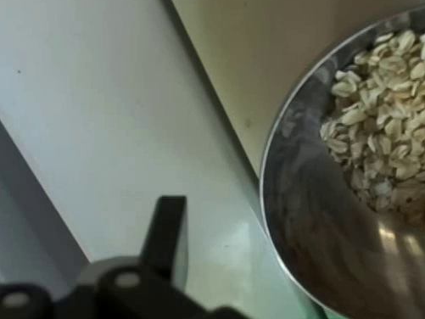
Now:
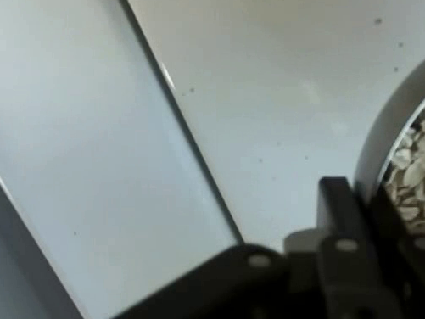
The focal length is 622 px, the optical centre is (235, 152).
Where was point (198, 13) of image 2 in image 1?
out of view
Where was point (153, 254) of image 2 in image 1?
[107, 100]
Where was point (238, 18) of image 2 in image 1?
out of view
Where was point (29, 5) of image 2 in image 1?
out of view
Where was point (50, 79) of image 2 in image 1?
out of view
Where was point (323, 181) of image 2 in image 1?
moved
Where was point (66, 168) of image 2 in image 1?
out of view
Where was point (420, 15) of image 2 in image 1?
out of view
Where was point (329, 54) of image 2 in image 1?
out of view
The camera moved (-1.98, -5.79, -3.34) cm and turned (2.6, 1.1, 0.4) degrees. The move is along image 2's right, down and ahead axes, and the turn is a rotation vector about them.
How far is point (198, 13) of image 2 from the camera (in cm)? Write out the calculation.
Match in image 1: out of view, so can't triangulate
Depth ≈ 25.7 cm
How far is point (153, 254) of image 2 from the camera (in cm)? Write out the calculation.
Match in image 1: (107, 100)
Lens distortion: small
Corrected for the turn = (107, 100) rotated by (-2.6, -1.1, -0.4) degrees = (95, 129)
Disparity in y = 129 - 254 = -125 px
Pixels from centre = 129 - 152 = -23 px
Depth = (focal length · move down - pixels from centre · move ahead) / disparity = (622 · (-5.79) - (-23) · (-3.34)) / (-125) = (-3601.38 - 76.82) / (-125) = -3678.2 / (-125) = 29.4 cm
